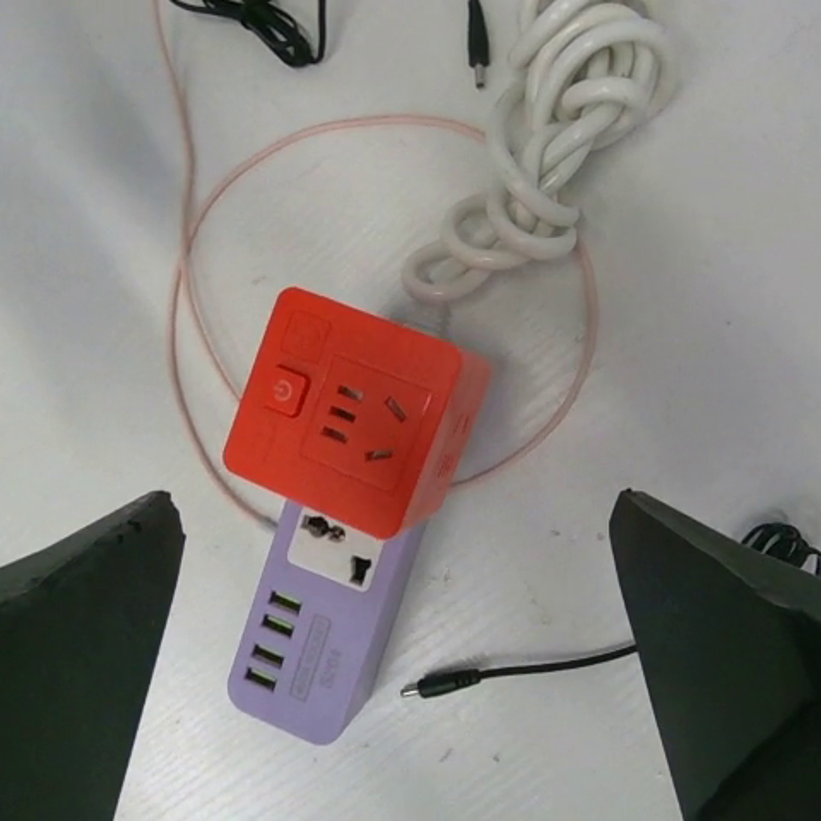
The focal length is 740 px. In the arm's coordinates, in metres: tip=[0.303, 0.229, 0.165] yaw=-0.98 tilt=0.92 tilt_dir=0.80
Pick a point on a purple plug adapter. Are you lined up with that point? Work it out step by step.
Purple plug adapter: pixel (336, 573)
Where the gripper would land if lowered vertically: (495, 460)
Error right in the picture ≈ -0.055 m
Error up in the picture ≈ -0.040 m
Picture right, in the arm's axes = (cos(yaw), sin(yaw)) = (cos(-0.98), sin(-0.98)) = (0.557, -0.830)
Picture up, in the arm's axes = (-sin(yaw), cos(yaw)) = (0.830, 0.557)
Move = error right * picture right + error up * picture up = -0.055 * (0.557, -0.830) + (-0.040) * (0.830, 0.557) = (-0.064, 0.023) m
Goal = tip + move = (0.303, 0.229) + (-0.064, 0.023) = (0.239, 0.252) m
Distance to move = sqrt((-0.064)^2 + 0.023^2) = 0.068 m
Lined up (within 0.02 m)? 0.068 >= 0.02, so no
